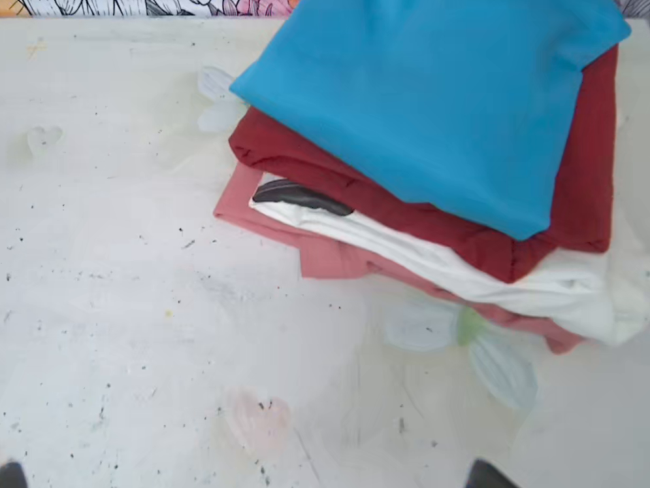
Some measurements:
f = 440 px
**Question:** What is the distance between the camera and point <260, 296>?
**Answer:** roughly 28.7 cm

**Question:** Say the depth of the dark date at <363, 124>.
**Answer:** I can't answer that: there isn't a dark date in the photo.

